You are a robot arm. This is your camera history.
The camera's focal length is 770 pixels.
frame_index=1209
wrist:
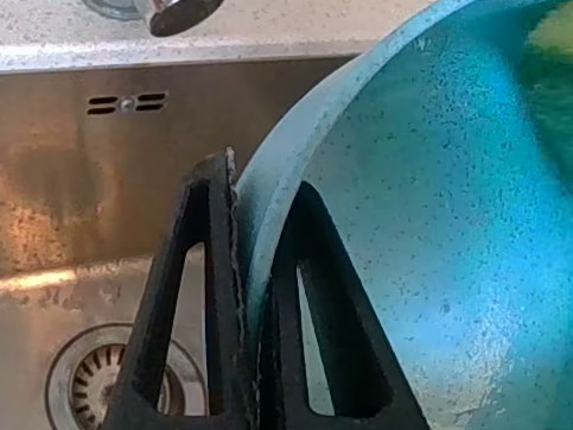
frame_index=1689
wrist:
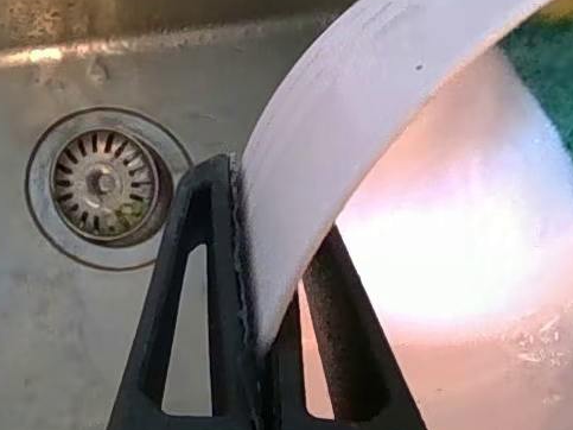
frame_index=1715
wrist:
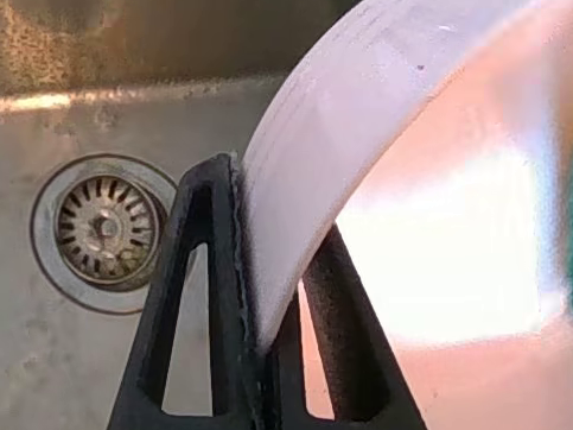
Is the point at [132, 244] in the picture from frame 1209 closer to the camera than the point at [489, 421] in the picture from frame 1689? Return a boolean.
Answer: False
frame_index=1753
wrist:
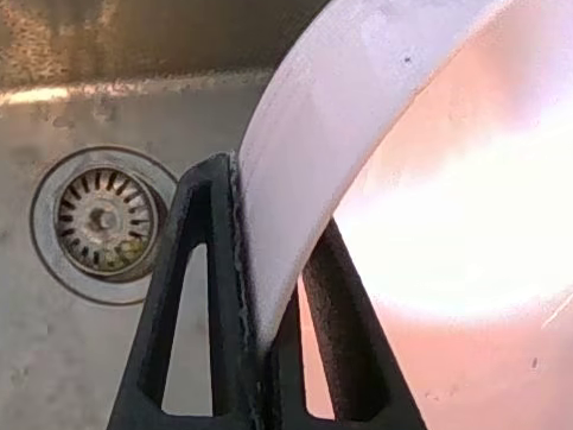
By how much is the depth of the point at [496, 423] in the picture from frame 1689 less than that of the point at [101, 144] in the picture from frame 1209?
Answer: 28.3 centimeters.
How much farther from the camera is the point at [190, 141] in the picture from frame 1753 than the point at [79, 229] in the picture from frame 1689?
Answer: 7.5 centimeters.
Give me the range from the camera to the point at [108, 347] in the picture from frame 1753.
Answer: 50.6 centimeters.
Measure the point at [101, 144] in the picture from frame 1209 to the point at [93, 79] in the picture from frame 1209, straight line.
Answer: 5.8 centimeters.
